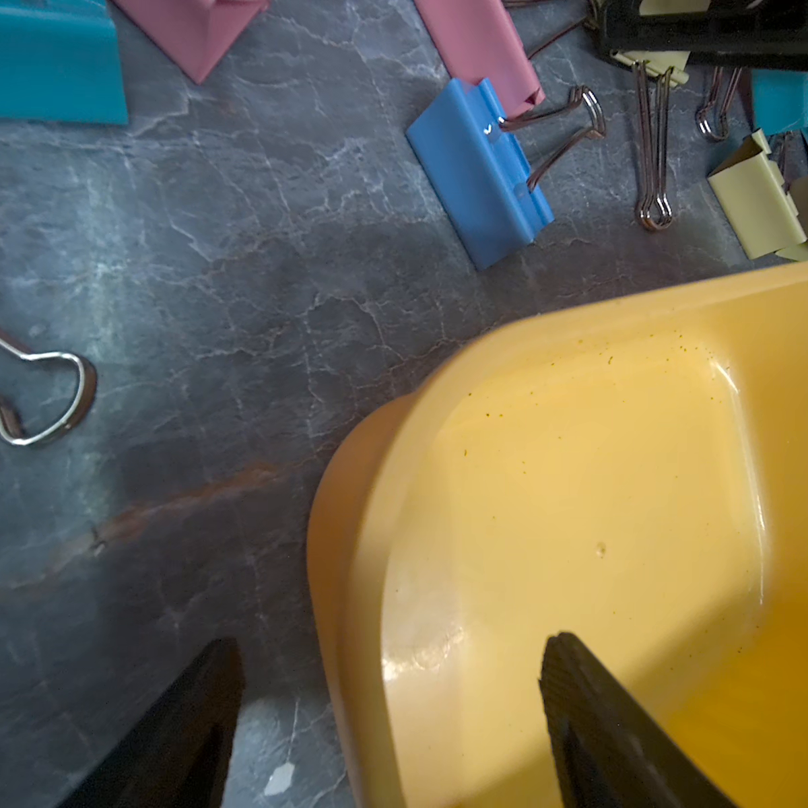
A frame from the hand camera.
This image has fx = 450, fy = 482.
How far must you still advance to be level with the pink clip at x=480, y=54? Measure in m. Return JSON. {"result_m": 0.127}
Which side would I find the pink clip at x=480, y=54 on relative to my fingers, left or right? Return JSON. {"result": "right"}
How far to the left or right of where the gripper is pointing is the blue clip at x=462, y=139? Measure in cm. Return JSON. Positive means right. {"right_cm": 2.1}
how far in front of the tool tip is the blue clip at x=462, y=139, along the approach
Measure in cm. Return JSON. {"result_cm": 9.4}
